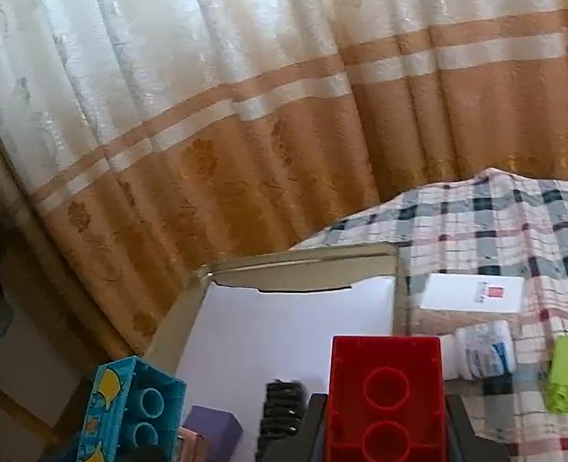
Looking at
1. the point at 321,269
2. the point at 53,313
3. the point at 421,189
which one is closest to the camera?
the point at 321,269

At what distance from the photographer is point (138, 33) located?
0.643 meters

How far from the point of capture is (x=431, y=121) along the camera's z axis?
568 millimetres

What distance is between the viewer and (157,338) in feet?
1.073

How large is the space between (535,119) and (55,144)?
37.75 inches

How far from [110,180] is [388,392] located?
3.075ft

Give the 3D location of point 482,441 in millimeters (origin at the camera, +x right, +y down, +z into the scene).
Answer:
(45, 48, 78)

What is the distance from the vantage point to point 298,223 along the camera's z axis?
724 millimetres

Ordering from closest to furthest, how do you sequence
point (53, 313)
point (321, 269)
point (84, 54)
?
point (321, 269) → point (84, 54) → point (53, 313)

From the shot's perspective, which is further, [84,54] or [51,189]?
[51,189]

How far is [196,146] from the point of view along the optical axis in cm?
75.3

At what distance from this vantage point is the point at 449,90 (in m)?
0.529

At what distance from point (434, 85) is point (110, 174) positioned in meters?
0.719

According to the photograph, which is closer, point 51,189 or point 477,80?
point 477,80

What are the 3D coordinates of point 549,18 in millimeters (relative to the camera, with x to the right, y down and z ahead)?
(309, -291, 396)

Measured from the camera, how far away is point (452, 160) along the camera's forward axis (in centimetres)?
58.8

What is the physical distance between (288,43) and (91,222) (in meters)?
0.623

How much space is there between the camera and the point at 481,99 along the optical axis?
1.693ft

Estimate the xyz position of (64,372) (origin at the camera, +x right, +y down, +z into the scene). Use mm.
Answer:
(-835, 460, 1301)

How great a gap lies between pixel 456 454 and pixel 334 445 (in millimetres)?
31

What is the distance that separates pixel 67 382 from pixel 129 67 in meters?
1.155

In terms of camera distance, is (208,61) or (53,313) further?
(53,313)

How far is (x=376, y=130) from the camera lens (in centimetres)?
62.3
